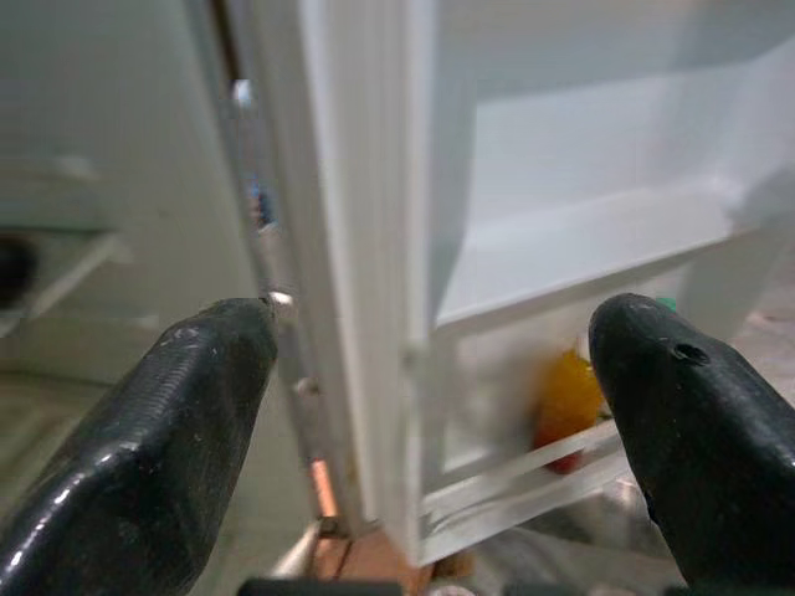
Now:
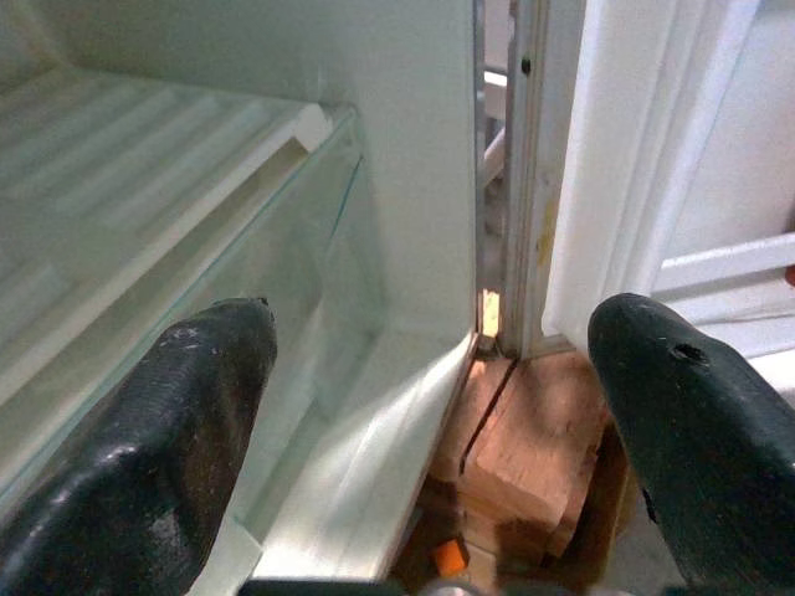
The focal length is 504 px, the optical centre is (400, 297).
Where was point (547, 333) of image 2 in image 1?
[369, 519]
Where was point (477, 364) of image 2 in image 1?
[322, 543]
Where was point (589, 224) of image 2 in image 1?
[371, 472]
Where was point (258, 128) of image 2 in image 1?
hidden
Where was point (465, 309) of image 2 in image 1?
[304, 507]
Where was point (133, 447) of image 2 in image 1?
on the gripper
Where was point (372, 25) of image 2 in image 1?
hidden
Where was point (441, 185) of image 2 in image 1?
[266, 449]
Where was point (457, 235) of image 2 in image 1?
[285, 473]
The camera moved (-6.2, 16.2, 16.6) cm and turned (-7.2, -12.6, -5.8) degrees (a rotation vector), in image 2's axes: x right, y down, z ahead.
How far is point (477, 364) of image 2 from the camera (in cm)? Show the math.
Match in image 1: (322, 543)
Lens distortion: small
Corrected for the turn = (322, 543) rotated by (7.2, 12.6, 5.8) degrees = (415, 463)
Disparity in y = 463 - 364 = 99 px
Pixels from centre = 463 - 297 = 166 px
Depth = (focal length * move down - pixels from centre * move ahead) / disparity = (504 * 16.2 - 166 * 16.6) / 99 = (8164.8 - 2755.6) / 99 = 5409.2 / 99 = 54.6 cm
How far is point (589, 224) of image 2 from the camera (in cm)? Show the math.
Match in image 1: (371, 472)
Lens distortion: small
Corrected for the turn = (371, 472) rotated by (7.2, 12.6, 5.8) degrees = (468, 406)
Disparity in y = 406 - 224 = 182 px
Pixels from centre = 406 - 297 = 109 px
Depth = (focal length * move down - pixels from centre * move ahead) / disparity = (504 * 16.2 - 109 * 16.6) / 182 = (8164.8 - 1809.4) / 182 = 6355.4 / 182 = 34.9 cm
